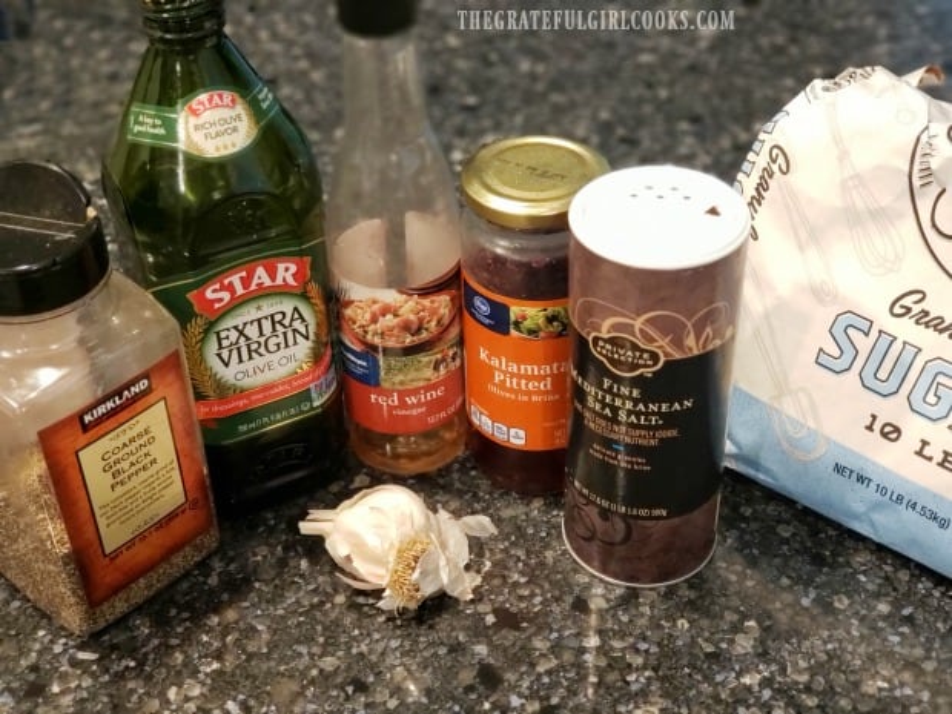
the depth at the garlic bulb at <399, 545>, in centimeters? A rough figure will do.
The camera is 85 cm from the garlic bulb at <399, 545>.

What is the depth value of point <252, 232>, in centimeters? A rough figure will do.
Approximately 83 cm.

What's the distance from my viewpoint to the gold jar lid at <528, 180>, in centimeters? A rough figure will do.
Its depth is about 84 cm.

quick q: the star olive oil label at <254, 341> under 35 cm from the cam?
no

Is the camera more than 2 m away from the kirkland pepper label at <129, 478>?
no

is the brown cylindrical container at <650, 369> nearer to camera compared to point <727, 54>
yes

